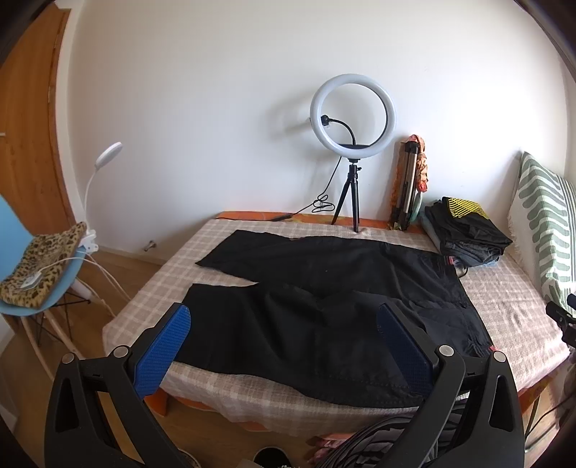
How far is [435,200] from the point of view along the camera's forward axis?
660mm

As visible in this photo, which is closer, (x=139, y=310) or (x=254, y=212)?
(x=139, y=310)

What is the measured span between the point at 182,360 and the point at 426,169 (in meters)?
0.783

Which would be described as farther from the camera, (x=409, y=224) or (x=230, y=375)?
(x=409, y=224)

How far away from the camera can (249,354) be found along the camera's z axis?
0.987 feet

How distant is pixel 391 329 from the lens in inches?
3.48

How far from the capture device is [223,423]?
453 mm

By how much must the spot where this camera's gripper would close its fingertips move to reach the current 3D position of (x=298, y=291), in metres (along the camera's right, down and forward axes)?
(0.027, 0.062, 0.264)

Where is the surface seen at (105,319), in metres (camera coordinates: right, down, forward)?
(-0.824, 0.375, 0.723)

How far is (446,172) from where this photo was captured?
23.58 inches

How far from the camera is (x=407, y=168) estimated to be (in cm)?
59.5

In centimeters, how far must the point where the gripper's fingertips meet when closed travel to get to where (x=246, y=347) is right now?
23.4

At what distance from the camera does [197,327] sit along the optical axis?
0.357m

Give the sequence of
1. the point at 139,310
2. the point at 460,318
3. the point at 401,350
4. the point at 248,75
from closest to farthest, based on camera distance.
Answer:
1. the point at 401,350
2. the point at 460,318
3. the point at 139,310
4. the point at 248,75

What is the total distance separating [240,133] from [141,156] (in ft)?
1.676

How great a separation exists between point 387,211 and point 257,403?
2.333 feet

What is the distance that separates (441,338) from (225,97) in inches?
35.26

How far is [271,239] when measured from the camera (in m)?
0.615

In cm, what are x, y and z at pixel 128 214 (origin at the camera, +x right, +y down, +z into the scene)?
(-85.8, -13.5, 99.7)

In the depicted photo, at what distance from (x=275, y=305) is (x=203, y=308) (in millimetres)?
145

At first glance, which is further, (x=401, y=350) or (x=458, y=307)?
(x=458, y=307)

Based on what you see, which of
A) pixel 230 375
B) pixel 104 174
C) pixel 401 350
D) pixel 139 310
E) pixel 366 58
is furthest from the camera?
pixel 104 174

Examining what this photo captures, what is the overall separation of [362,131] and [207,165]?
1.870 feet

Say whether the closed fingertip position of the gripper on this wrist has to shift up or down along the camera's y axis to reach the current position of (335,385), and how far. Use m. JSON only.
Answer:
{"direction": "down", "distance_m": 0.167}

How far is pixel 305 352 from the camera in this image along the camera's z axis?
0.309m

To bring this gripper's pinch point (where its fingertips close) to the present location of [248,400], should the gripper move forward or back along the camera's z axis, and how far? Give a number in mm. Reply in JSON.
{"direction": "forward", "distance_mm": 119}

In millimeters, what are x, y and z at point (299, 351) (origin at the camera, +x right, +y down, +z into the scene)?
(24, 175, 313)
